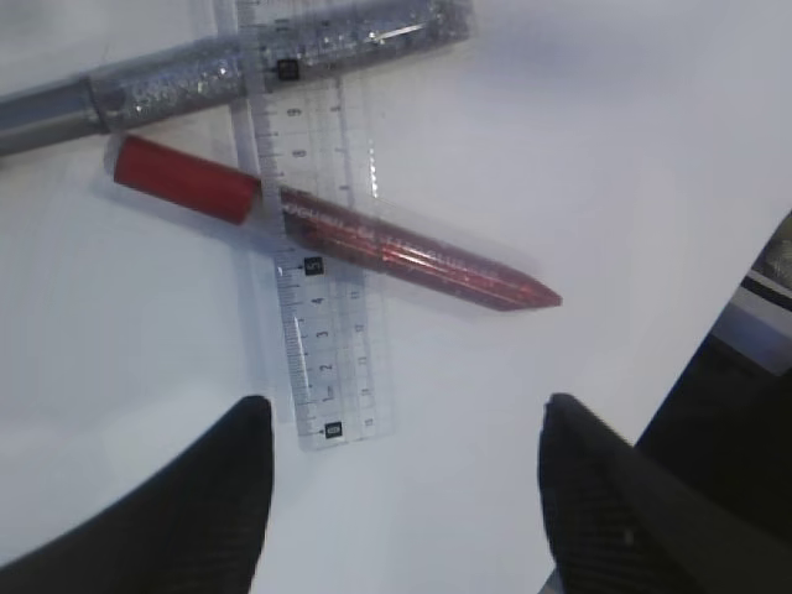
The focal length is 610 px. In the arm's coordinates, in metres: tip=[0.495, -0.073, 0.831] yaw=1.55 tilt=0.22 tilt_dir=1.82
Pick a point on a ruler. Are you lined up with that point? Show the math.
Ruler: at (316, 311)
Where the gripper would land: (357, 315)
Offset right in the image ≈ -0.012 m
Offset up in the image ≈ 0.003 m
Image right, in the arm's axes = (cos(yaw), sin(yaw)) = (cos(1.55), sin(1.55)) = (0.021, 1.000)
Image up, in the arm's axes = (-sin(yaw), cos(yaw)) = (-1.000, 0.021)
Move = offset right * image right + offset up * image up = -0.012 * (0.021, 1.000) + 0.003 * (-1.000, 0.021) = (-0.003, -0.012) m
Target = tip + move = (0.495, -0.073) + (-0.003, -0.012) = (0.492, -0.085) m
Length of the move = sqrt((-0.003)^2 + (-0.012)^2) = 0.012 m
Lined up (within 0.02 m)? 0.012 < 0.02, so yes
